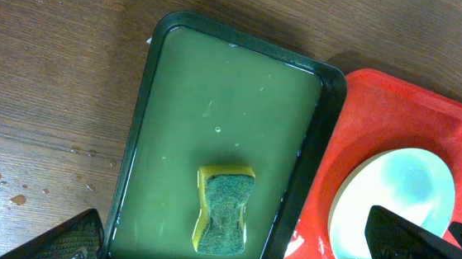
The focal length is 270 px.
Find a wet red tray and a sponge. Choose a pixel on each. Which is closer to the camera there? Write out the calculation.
Wet red tray: at (396, 115), depth ≈ 33.2 cm
Sponge: at (227, 181), depth ≈ 26.7 cm
Depths: 26.7 < 33.2
Closer to the camera: sponge
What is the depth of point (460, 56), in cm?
34.1
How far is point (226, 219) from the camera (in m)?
0.274
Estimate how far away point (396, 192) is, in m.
0.355
